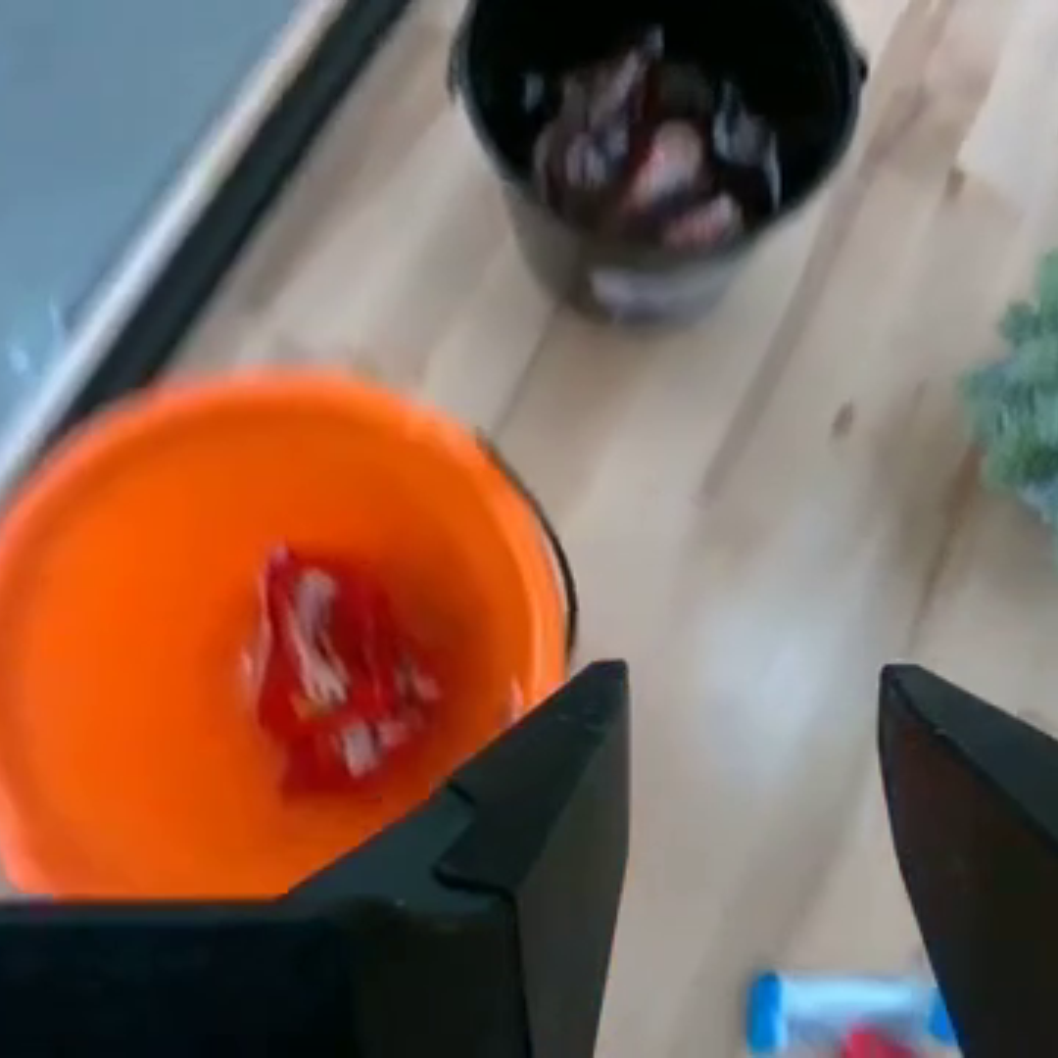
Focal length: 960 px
What would the red wrapper measure tip to tip in cm? 9.8 cm
Would you mind estimating how wide the red wrapper is in cm? 6.0 cm
Need depth of the red wrapper from the camera. Use cm. 36.4 cm
